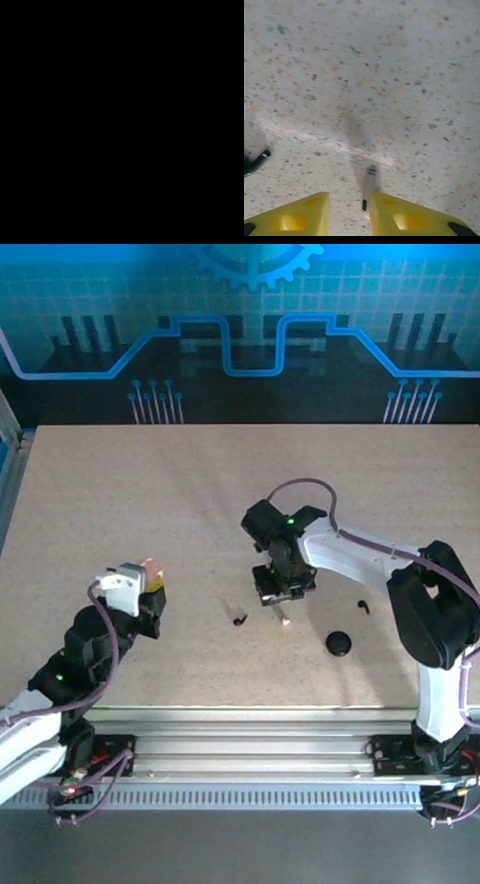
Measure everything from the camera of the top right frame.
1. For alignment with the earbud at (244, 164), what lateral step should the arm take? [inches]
About 2.7 inches to the left.
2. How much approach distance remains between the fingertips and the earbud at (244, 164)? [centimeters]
4.2 centimeters more.
